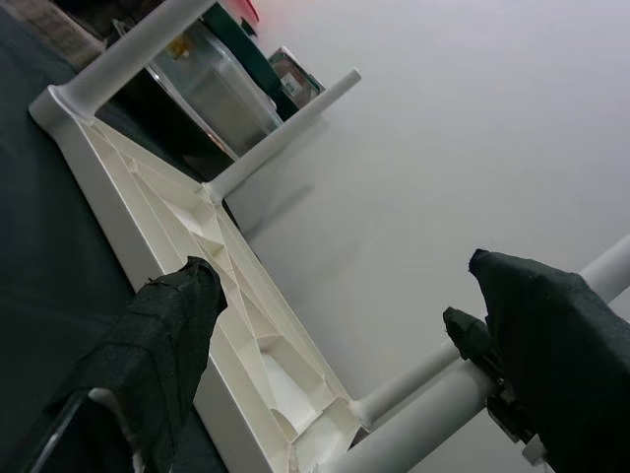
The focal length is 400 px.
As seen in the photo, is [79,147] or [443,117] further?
[443,117]

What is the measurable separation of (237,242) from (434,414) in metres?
0.472

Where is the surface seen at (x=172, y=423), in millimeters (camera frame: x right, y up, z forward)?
(-28, -35, 74)

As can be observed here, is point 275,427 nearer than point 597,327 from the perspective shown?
No

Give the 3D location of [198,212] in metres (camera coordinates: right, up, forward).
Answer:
(-0.207, 0.036, 0.665)

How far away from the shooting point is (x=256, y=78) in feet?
2.755

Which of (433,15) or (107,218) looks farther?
(433,15)

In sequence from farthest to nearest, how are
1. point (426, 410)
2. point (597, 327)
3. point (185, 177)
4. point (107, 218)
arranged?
point (185, 177), point (107, 218), point (426, 410), point (597, 327)

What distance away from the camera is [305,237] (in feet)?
2.757

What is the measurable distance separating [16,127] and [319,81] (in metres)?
0.741

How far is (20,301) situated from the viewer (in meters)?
0.238

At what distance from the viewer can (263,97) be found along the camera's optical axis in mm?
851

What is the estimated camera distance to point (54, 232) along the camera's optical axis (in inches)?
12.35

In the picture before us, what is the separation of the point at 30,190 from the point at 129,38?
0.200 metres

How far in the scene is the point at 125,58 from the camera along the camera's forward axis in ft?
1.387

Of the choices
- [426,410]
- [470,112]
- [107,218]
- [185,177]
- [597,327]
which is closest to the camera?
[597,327]

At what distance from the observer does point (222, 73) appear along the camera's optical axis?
76.1 cm

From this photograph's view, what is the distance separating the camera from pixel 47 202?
331mm

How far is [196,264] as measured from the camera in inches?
3.71

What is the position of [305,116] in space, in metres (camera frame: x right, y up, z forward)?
(-0.030, 0.215, 0.731)

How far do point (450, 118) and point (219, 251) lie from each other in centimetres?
56.2

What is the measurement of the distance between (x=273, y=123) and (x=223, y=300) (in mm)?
812

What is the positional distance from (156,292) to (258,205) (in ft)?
2.755
